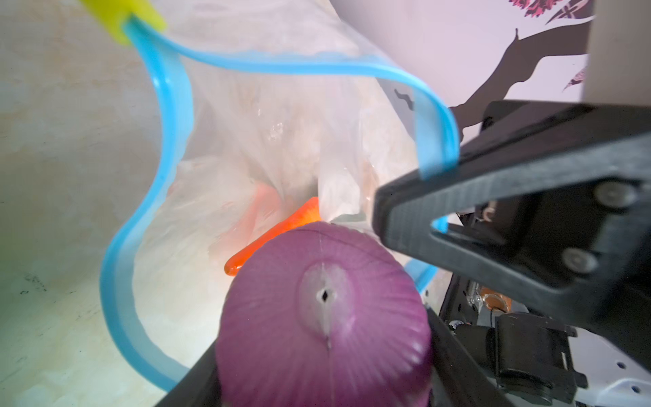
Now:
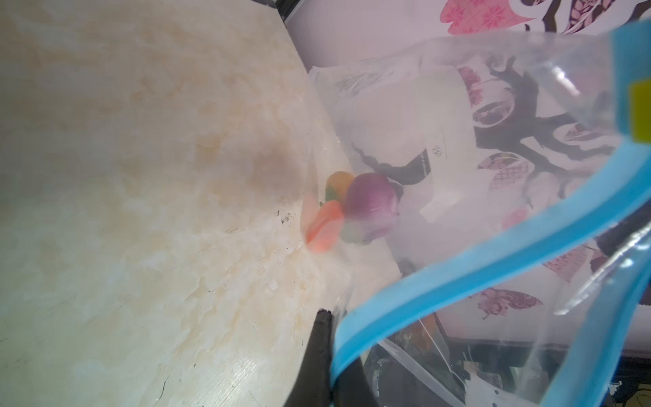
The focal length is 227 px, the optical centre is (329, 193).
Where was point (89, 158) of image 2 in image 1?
[126, 114]
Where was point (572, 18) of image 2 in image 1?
out of view
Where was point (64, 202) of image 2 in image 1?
[108, 159]
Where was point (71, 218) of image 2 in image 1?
[117, 175]
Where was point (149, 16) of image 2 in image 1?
out of view
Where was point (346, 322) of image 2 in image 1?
moved
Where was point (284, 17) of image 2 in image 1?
out of view
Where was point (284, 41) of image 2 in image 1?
out of view
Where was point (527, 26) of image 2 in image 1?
out of view
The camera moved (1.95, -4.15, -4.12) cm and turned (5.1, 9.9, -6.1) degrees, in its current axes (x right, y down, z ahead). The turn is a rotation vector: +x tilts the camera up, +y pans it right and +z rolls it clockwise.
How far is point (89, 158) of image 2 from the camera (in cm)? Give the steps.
Match in image 1: (126, 114)
Lens distortion: small
Without the rotation = (126, 114) rotated by (-5.1, -9.9, 6.1) degrees = (62, 97)
Parallax in y = 97 - 158 = -61 px
Pixels from centre = 97 - 193 = -96 px
Depth = (focal length * move down - pixels from centre * move ahead) / parallax = (227 * (-4.15) - (-96) * (-4.12)) / (-61) = (-942.05 - 395.52) / (-61) = -1337.57 / (-61) = 21.9 cm
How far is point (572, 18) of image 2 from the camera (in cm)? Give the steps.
Match in image 1: out of view, so can't triangulate
Depth by eye ~ 36.3 cm
